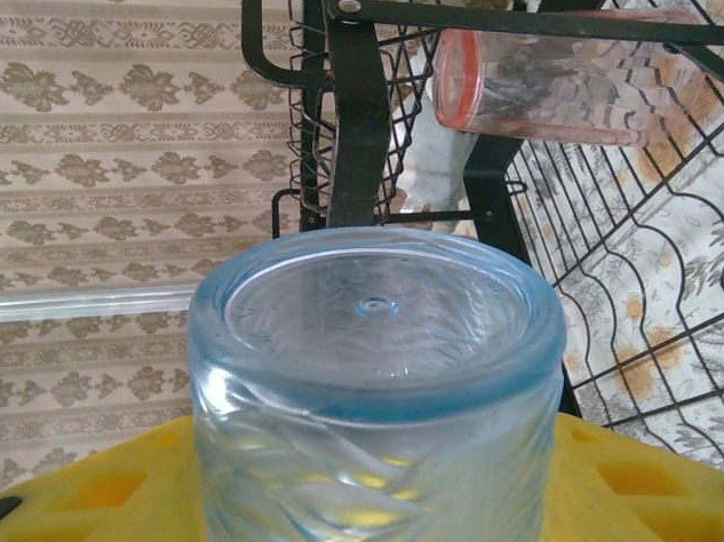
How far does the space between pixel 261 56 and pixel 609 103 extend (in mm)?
219

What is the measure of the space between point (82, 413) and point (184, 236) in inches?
15.26

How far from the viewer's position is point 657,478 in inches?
2.72

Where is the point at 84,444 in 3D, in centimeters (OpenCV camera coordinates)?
(-50.7, 31.6, 81.0)

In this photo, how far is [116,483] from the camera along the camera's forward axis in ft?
0.224

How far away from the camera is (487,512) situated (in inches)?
2.61

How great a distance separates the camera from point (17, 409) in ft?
2.724

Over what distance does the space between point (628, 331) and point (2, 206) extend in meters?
0.866

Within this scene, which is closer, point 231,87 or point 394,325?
point 394,325

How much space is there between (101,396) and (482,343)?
37.37 inches

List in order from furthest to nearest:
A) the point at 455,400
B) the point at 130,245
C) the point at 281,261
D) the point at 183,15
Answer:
the point at 130,245
the point at 183,15
the point at 281,261
the point at 455,400

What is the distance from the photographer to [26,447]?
79.9 centimetres

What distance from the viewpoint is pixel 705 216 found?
28.2cm

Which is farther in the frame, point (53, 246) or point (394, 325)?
point (53, 246)

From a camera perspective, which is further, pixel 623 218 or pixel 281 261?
pixel 623 218

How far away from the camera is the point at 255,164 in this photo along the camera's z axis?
0.697 meters

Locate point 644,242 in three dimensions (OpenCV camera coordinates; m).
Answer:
(0.214, -0.021, 0.333)

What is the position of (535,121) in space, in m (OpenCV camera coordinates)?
(0.105, -0.090, 0.267)

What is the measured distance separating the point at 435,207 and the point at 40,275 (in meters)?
0.771

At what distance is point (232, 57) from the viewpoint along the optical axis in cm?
54.5

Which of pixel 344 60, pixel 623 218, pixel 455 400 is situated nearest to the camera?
pixel 455 400

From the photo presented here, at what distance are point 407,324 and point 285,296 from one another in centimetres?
2.9

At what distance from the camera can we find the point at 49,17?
0.481 m
